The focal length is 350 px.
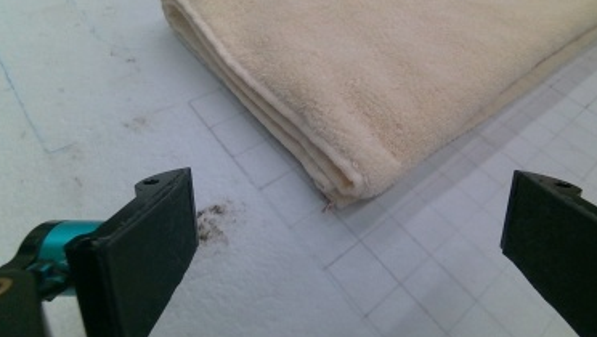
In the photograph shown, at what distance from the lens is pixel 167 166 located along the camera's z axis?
0.17m

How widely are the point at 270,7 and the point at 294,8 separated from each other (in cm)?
1.4

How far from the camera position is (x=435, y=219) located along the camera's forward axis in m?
0.16

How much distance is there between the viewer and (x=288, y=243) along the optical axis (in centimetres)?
14.9

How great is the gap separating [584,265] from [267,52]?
0.524 feet

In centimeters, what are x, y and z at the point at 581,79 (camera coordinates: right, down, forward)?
(19.6, -6.2, 22.9)

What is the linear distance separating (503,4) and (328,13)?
0.13 m

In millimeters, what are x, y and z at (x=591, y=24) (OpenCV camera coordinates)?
(209, -103, 237)

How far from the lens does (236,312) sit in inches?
5.17

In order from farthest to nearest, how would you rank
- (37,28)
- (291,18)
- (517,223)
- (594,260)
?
(37,28) > (291,18) > (517,223) > (594,260)

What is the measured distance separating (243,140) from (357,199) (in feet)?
0.22

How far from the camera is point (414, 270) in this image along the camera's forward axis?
144 mm

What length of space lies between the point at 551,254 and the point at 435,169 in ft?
0.33

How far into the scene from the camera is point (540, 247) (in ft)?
0.27

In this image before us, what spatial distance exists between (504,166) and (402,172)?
6.8cm

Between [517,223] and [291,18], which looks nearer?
[517,223]

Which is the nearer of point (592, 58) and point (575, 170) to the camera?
point (575, 170)

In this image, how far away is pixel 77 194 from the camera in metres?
0.16

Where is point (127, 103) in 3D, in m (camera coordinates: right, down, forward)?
(-0.093, -0.036, 0.194)

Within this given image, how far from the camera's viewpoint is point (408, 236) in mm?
153

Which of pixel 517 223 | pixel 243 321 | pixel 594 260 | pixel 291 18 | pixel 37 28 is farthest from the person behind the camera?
pixel 37 28

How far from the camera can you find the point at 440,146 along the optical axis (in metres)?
0.17
